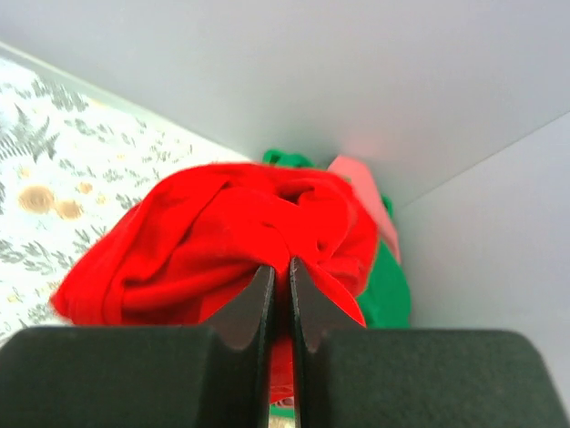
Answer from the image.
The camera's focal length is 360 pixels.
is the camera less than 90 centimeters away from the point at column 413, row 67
yes

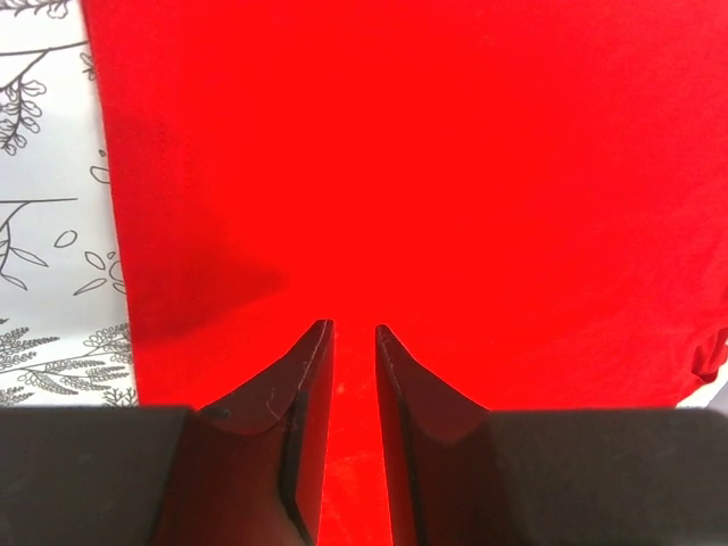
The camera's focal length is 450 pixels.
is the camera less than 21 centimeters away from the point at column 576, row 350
no

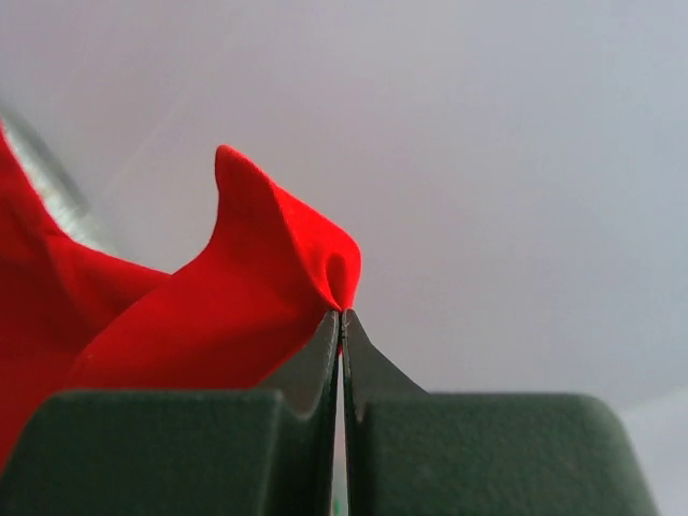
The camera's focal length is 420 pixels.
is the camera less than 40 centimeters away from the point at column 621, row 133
no

